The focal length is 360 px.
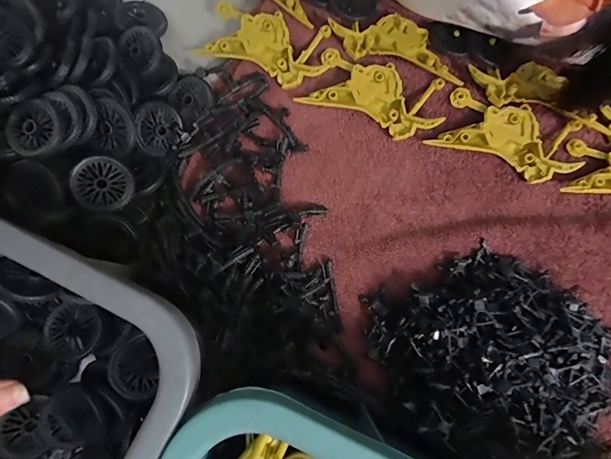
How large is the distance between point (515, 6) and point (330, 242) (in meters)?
0.175

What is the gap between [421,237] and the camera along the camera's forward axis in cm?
25.8

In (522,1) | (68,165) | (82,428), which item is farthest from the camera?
(68,165)

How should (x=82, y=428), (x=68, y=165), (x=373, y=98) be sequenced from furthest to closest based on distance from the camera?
(x=373, y=98) → (x=68, y=165) → (x=82, y=428)

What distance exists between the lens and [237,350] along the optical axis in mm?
234

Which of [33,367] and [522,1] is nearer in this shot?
[522,1]

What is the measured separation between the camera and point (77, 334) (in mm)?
227

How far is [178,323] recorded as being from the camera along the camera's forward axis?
16.6 centimetres

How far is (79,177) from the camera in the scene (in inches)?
9.40

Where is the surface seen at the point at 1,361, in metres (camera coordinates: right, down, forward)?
(-0.195, 0.085, 0.234)

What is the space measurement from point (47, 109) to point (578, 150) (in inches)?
14.51

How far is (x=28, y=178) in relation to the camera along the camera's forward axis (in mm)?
227

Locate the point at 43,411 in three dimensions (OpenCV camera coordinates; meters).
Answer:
(-0.164, 0.114, 0.228)

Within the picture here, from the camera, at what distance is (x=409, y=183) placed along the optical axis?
10.65 inches

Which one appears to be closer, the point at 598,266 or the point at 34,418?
the point at 34,418

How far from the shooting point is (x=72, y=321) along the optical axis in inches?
9.01

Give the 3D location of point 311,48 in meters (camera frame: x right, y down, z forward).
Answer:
(0.004, -0.138, 0.277)

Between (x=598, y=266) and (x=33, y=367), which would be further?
(x=598, y=266)

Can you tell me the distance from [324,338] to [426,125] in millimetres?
168

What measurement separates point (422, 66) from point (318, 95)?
0.267 ft

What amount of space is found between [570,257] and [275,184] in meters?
0.219

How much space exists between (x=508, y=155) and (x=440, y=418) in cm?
19.0

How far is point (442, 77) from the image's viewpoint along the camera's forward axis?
0.887 ft
